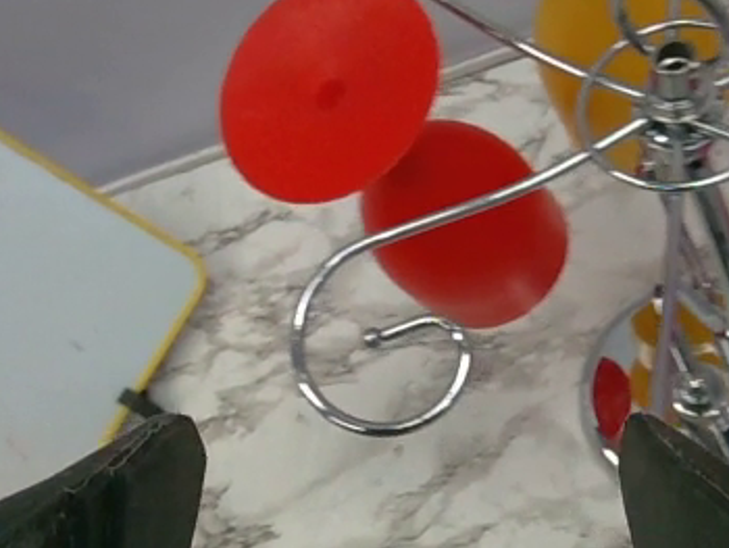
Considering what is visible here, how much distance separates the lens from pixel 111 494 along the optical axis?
11.2 cm

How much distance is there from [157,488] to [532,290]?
0.252 metres

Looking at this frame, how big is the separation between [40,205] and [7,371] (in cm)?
12.1

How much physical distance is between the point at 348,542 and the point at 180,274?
241 mm

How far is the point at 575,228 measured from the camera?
0.570 metres

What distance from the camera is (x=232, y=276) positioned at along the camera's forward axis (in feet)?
2.207

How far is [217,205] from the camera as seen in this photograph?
0.708m

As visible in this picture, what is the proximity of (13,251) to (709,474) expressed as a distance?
57.3cm

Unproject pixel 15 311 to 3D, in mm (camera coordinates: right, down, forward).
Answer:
(-246, 28, 599)

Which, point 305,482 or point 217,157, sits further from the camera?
point 217,157

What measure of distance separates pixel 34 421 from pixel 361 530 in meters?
0.254

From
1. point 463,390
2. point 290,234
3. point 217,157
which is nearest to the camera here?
point 463,390

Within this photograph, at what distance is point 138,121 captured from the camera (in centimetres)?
70.3

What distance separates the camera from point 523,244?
1.113 ft

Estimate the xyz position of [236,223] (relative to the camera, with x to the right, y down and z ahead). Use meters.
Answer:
(-0.105, -0.040, 0.692)

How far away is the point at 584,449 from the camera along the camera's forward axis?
0.506m

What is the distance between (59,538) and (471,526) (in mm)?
452

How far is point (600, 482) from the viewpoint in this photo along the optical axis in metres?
0.494

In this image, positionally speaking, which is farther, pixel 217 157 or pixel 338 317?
pixel 217 157

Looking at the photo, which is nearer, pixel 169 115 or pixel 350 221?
pixel 350 221

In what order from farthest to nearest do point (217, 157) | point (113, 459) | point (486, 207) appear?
point (217, 157) > point (486, 207) > point (113, 459)

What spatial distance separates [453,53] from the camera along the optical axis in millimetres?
664

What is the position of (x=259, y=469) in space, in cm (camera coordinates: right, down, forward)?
(-7.6, 14.3, 59.4)
